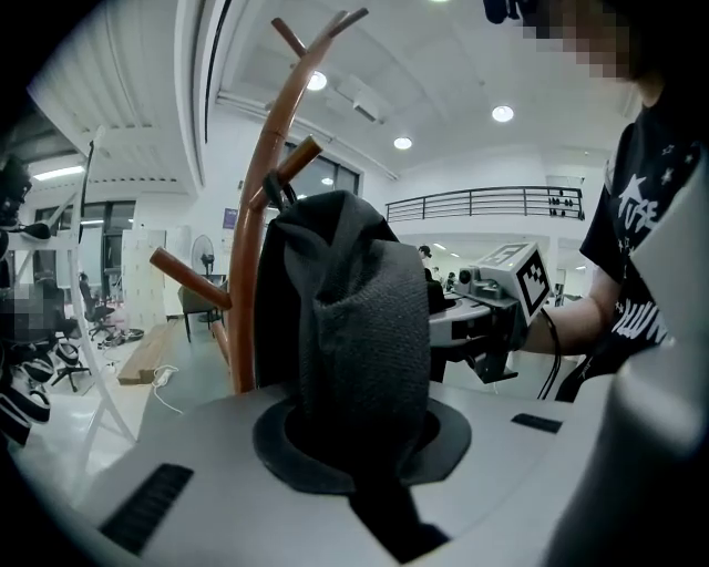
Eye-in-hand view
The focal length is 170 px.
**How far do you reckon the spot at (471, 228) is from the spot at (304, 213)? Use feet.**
18.1 ft

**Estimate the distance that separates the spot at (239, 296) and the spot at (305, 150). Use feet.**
0.5 ft

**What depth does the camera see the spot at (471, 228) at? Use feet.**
13.6 ft

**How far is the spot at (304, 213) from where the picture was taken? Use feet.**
0.3 ft

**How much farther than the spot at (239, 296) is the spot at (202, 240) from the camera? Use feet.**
7.5 ft

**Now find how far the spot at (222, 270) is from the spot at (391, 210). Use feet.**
20.1 ft

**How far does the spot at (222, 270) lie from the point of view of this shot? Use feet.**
10.8 ft

